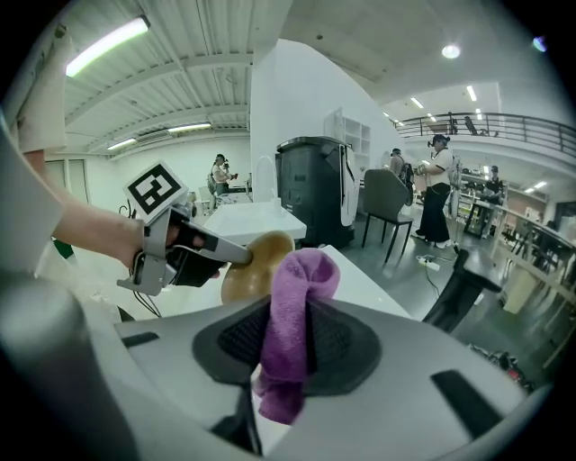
sensor-to-spot at pixel (257, 233) distance ... 504 mm
bowl (x, y) ... (255, 266)
